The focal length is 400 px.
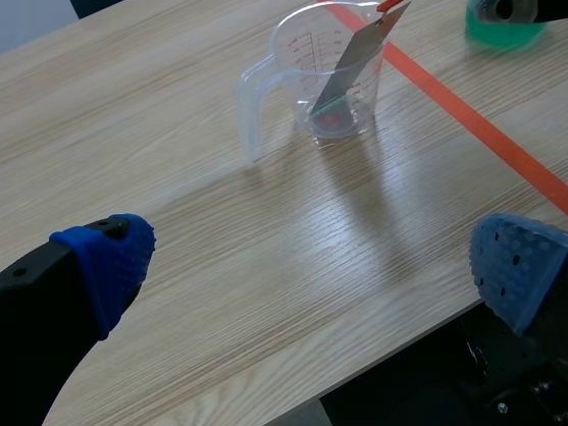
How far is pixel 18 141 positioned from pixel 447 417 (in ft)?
1.842

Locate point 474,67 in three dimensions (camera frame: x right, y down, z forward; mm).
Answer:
(183, -140, 384)

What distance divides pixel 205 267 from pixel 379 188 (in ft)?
0.510

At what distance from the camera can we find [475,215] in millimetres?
302

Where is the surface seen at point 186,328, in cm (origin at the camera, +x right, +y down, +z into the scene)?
(-7.2, 8.5, 29.4)

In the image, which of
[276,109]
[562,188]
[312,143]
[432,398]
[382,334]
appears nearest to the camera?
[382,334]

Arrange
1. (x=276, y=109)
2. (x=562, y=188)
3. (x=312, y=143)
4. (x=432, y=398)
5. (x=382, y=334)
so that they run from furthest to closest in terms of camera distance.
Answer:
(x=432, y=398) → (x=276, y=109) → (x=312, y=143) → (x=562, y=188) → (x=382, y=334)

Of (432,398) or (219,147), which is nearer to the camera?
(219,147)

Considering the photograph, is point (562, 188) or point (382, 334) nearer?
point (382, 334)

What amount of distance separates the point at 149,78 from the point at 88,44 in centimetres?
14.0

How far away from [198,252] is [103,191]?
128 millimetres

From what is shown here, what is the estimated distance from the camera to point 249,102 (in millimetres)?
321

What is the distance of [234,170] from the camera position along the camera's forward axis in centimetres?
36.6

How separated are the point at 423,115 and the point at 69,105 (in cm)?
39.0

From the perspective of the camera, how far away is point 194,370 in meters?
0.276

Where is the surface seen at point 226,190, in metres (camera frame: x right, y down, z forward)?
(-0.051, -0.020, 0.356)

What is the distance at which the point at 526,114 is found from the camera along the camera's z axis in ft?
1.130

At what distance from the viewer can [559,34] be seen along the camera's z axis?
1.277 ft

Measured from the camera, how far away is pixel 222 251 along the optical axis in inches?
12.72

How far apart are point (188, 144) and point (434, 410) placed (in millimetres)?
387

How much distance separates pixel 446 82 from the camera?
38.1cm

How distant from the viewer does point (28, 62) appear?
52.8 cm

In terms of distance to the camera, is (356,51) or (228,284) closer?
(356,51)
